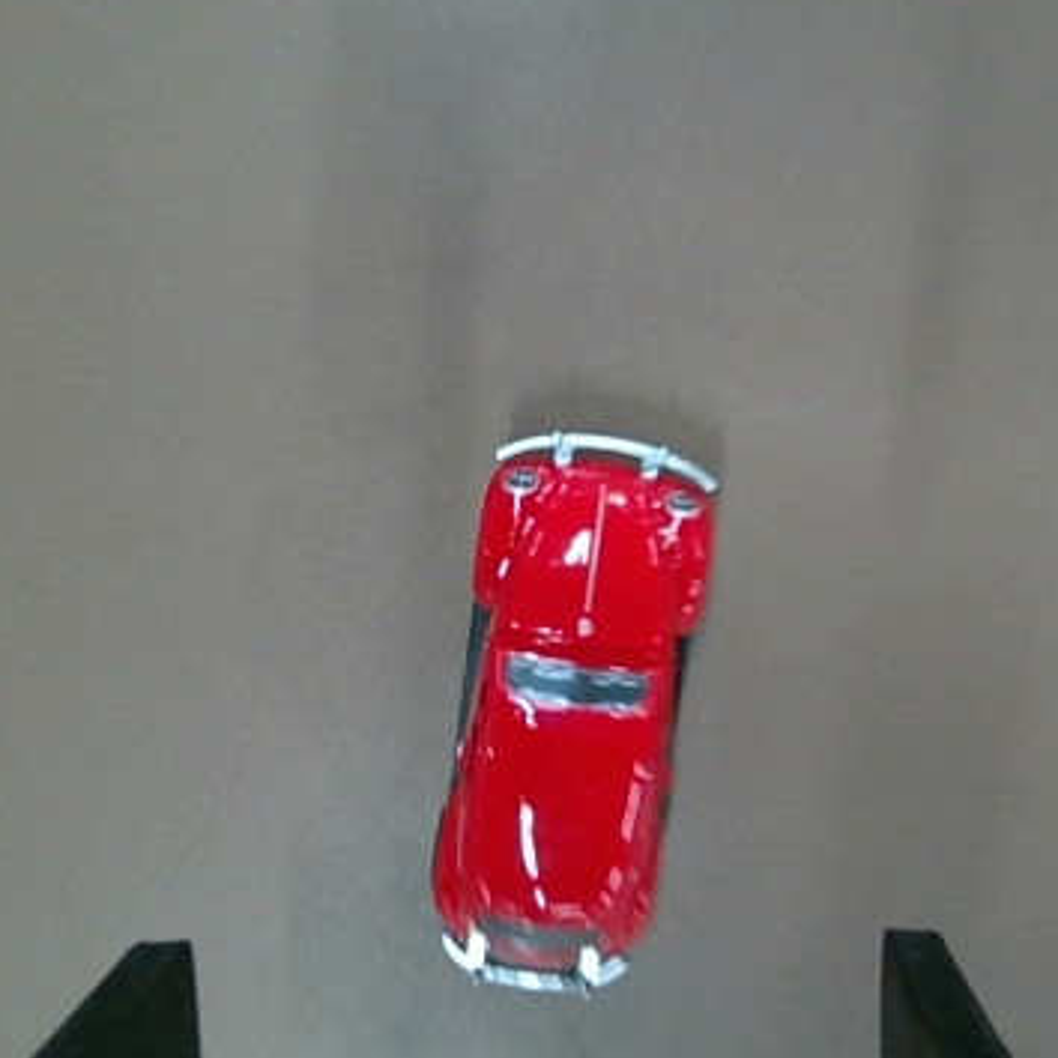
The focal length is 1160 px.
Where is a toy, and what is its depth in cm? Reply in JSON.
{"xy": [566, 733], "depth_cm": 21.6}
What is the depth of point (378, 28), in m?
0.22
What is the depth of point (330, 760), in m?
0.24
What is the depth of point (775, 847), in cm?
25.1
